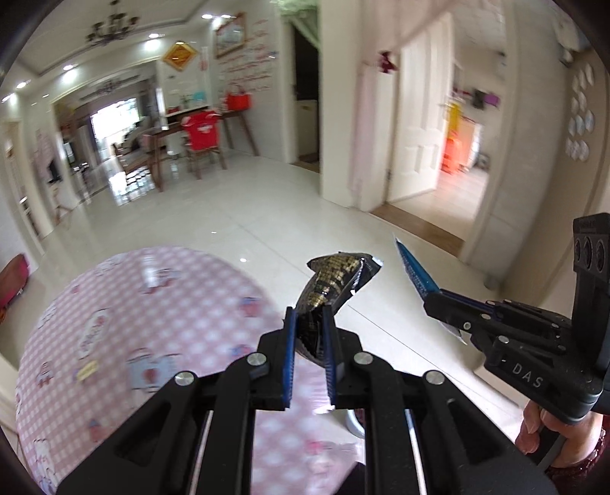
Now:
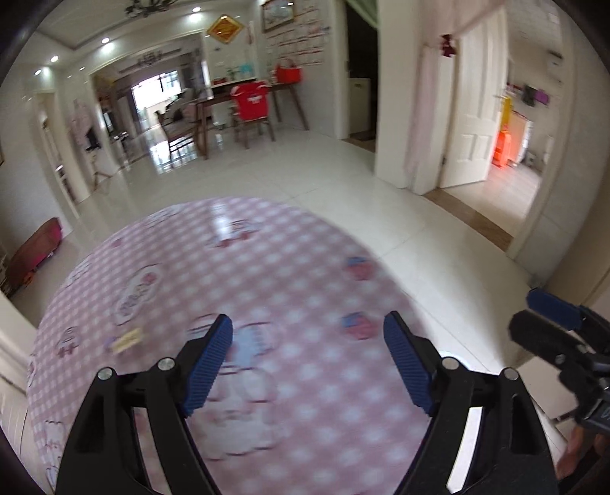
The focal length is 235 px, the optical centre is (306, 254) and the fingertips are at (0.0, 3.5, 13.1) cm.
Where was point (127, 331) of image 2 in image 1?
[86, 363]
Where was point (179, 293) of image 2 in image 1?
[121, 333]
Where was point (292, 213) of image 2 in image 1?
[204, 259]
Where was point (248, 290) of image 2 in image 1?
[167, 329]
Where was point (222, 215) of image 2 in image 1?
[150, 266]
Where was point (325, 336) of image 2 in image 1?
[217, 363]
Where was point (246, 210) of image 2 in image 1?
[170, 259]
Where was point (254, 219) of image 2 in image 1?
[175, 267]
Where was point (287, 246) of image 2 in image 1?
[197, 291]
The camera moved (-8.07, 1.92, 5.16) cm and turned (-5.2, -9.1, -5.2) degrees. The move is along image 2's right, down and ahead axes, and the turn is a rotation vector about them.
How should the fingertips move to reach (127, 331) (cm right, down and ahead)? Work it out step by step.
In image 1: (86, 363)
Lens distortion: too large to triangulate
Estimated depth ≈ 19.1 cm
Right of the camera ≈ -19.7 cm
Down from the camera ≈ 8.4 cm
Offset = (right, down, depth) - fingertips = (-19.7, 8.4, 19.1) - (0.0, 3.5, 13.1) = (-19.7, 4.9, 6.0) cm
Between the fingers? no
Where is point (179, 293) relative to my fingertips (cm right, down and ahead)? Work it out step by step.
In image 1: (121, 333)
Lens distortion: too large to triangulate
Estimated depth ≈ 22.5 cm
Right of the camera ≈ -13.8 cm
Down from the camera ≈ 4.2 cm
Offset = (right, down, depth) - fingertips = (-13.8, 4.2, 22.5) - (0.0, 3.5, 13.1) = (-13.8, 0.7, 9.4) cm
Between the fingers? no
